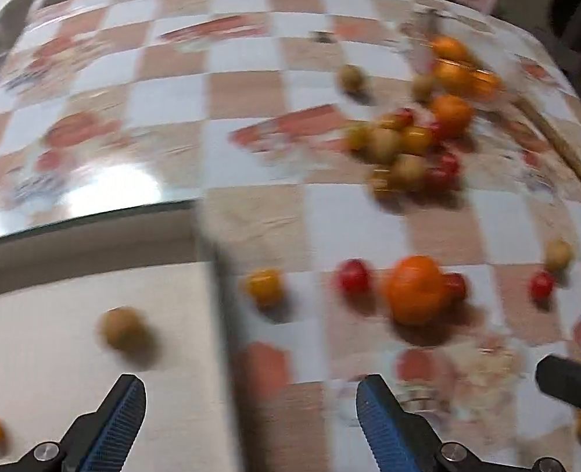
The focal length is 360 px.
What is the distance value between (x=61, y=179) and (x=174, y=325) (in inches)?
5.78

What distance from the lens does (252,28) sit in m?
0.33

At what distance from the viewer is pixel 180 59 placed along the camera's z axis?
295 millimetres

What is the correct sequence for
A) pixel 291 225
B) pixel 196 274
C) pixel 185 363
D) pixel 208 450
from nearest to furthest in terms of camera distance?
pixel 208 450
pixel 185 363
pixel 196 274
pixel 291 225

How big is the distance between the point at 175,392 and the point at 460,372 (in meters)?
0.17

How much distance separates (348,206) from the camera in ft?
0.77

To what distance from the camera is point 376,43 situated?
33.8cm

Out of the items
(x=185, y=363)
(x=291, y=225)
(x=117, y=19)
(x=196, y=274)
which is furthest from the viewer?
(x=117, y=19)

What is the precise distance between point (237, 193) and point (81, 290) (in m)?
0.12

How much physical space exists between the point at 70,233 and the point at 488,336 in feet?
0.88

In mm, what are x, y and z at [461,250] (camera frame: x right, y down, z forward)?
(119, 7, 230)

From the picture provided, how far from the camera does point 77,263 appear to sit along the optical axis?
193 mm

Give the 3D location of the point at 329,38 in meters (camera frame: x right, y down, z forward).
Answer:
(0.045, -0.206, 0.331)

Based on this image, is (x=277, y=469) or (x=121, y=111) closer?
(x=277, y=469)

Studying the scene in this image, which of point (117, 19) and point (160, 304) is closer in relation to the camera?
point (160, 304)

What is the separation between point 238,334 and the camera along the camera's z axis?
18.9 cm

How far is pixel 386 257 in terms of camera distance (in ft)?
0.72

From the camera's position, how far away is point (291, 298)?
7.94 inches

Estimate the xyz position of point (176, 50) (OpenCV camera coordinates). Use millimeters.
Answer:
(-103, -183, 302)

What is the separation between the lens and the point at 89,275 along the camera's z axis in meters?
0.19

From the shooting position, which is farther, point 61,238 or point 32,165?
point 32,165

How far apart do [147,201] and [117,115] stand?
0.318 ft

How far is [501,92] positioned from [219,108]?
0.25 metres
